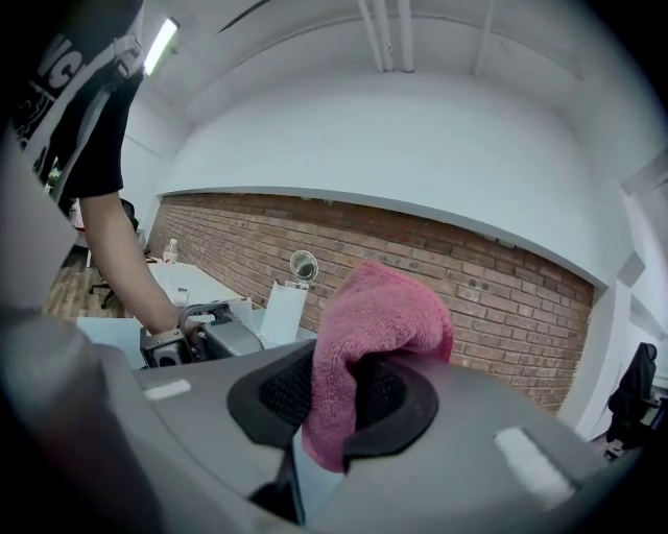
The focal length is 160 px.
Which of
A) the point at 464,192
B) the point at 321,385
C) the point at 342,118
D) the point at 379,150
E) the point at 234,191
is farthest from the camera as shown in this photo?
the point at 234,191

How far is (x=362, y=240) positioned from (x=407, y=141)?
0.557 m

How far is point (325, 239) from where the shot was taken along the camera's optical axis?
79.4 cm

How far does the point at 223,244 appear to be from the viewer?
3.346ft

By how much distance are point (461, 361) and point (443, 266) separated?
0.441 m

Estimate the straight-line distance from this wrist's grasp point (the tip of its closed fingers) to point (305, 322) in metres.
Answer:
0.699

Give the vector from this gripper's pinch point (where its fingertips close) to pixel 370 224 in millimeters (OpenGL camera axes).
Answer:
(168, 239, -637)

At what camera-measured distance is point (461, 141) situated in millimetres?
550

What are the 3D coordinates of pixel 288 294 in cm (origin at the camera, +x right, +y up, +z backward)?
(-16.6, -10.9, -52.0)

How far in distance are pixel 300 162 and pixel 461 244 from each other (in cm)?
92.5

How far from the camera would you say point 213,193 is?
3.983 feet

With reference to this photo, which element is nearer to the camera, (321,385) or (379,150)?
(321,385)

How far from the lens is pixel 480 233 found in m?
0.587

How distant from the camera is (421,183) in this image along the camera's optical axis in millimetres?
575

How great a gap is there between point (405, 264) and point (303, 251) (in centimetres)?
44.6

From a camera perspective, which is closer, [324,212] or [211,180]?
[324,212]

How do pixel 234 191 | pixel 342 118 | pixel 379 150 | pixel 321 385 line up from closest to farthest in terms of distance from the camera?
pixel 321 385, pixel 379 150, pixel 342 118, pixel 234 191

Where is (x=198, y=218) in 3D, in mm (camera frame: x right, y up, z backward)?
(-1363, 439, -1226)

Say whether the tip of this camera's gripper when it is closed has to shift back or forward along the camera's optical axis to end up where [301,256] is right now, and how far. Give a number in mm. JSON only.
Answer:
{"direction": "forward", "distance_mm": 514}

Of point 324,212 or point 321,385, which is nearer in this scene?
point 321,385

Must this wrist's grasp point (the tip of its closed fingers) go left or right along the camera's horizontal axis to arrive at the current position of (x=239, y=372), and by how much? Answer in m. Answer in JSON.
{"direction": "left", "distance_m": 0.035}

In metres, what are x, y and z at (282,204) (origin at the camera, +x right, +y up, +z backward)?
(-0.340, 0.362, -0.918)

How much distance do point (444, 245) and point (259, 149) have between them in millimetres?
1296

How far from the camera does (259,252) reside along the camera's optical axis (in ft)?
2.958

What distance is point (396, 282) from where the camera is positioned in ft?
0.321

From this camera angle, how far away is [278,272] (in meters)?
0.838

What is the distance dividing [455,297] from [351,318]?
720 millimetres
